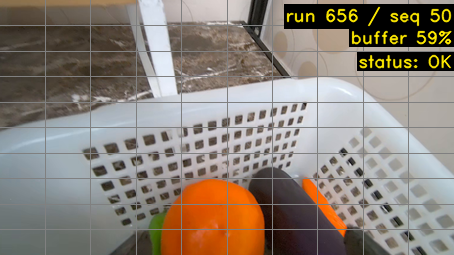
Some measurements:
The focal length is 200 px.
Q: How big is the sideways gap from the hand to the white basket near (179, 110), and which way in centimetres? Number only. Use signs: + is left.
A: 4.4
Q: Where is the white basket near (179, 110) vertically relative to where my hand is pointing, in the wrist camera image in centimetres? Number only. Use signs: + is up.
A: 3.7
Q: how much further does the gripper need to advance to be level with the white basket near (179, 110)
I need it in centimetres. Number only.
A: 6.0
